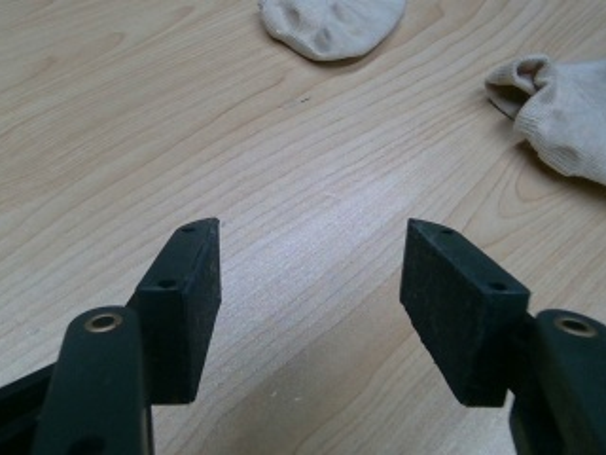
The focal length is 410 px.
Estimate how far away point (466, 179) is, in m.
0.186
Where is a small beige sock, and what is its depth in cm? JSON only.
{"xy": [332, 29], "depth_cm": 22.9}
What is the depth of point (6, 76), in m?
0.221
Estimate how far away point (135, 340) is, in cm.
6.4
